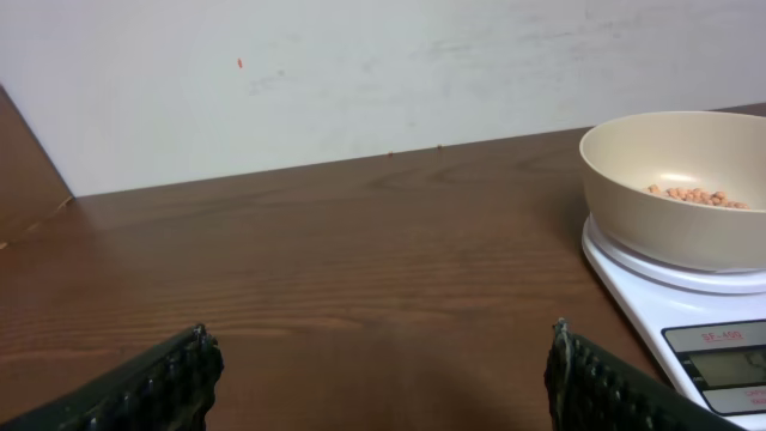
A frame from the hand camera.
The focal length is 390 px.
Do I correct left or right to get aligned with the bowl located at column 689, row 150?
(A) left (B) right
(B) right

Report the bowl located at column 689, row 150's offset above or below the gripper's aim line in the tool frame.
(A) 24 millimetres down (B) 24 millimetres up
(A) 24 millimetres down

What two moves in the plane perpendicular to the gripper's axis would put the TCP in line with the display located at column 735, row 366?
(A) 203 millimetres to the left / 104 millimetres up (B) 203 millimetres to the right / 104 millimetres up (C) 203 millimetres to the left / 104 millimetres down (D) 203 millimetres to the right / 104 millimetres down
(D) 203 millimetres to the right / 104 millimetres down

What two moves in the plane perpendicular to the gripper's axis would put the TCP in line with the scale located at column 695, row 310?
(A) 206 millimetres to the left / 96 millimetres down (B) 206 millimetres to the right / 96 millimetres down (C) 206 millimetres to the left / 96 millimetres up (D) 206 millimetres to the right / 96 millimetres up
(B) 206 millimetres to the right / 96 millimetres down

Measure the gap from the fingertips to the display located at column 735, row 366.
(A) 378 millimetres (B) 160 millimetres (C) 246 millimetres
(C) 246 millimetres

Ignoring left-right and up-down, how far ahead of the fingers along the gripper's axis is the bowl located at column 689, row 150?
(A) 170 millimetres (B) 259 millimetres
(B) 259 millimetres

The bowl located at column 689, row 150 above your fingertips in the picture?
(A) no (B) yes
(B) yes

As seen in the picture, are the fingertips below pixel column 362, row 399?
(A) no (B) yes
(A) no

